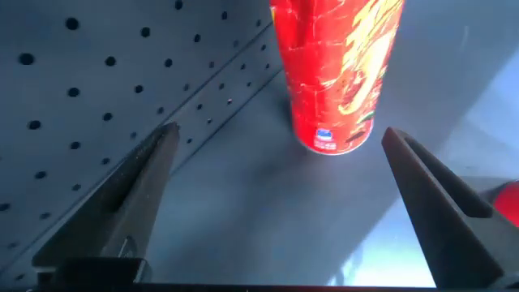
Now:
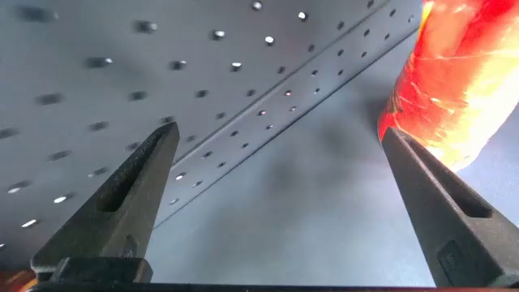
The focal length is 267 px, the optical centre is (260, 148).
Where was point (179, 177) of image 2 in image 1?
hidden
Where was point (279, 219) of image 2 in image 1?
[224, 208]
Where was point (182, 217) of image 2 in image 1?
hidden
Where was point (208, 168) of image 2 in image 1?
hidden
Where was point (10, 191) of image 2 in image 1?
out of view
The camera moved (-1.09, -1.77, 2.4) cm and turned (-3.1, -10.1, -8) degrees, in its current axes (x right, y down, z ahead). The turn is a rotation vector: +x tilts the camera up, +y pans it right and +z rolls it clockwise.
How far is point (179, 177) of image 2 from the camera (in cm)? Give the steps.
In image 1: hidden, so can't triangulate
Estimated depth ≈ 19.1 cm
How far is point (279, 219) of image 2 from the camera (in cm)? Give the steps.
In image 1: (224, 208)
Lens distortion: small
Corrected for the turn = (224, 208) rotated by (3.1, 10.1, 8) degrees = (264, 190)
Parallax in y = 190 - 219 = -29 px
Pixels from centre = 190 - 148 = 42 px
Depth = (focal length · move down - pixels from centre · move ahead) / parallax = (267 · (-1.77) - 42 · 2.4) / (-29) = (-472.59 - 100.8) / (-29) = -573.39 / (-29) = 19.8 cm
